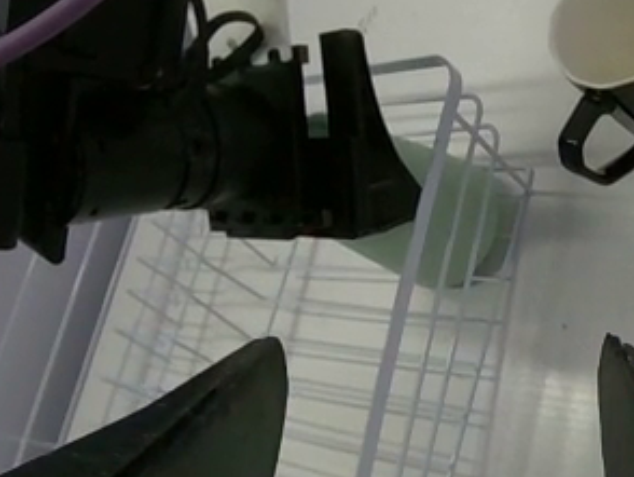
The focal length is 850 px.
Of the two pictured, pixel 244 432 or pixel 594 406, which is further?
pixel 594 406

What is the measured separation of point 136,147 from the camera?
1.145ft

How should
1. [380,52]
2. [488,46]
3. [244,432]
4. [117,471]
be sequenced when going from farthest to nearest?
[380,52]
[488,46]
[244,432]
[117,471]

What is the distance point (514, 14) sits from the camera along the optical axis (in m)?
0.603

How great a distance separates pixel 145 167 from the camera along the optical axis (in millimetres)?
354

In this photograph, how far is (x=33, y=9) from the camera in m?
0.313

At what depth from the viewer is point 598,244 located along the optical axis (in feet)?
1.606

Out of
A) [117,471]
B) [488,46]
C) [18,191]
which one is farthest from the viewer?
[488,46]

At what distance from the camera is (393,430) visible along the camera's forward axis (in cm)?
55.3

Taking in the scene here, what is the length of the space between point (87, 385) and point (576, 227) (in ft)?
1.694

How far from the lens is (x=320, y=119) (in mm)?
415

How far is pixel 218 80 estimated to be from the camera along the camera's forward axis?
1.309ft

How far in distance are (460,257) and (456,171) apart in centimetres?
5.9

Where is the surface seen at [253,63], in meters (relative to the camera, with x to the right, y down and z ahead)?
(-0.028, -0.081, 0.407)

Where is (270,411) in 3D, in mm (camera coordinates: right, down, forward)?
(-7, 28, 142)

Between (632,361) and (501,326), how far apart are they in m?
0.406

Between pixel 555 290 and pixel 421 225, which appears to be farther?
pixel 555 290

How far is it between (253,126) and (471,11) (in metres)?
0.310

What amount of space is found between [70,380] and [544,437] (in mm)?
529

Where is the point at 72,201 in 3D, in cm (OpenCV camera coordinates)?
(-8.9, -1.3, 33.7)

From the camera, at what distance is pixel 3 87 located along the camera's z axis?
1.024 ft

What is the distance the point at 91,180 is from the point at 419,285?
29.1 centimetres

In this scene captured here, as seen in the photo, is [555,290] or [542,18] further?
[542,18]
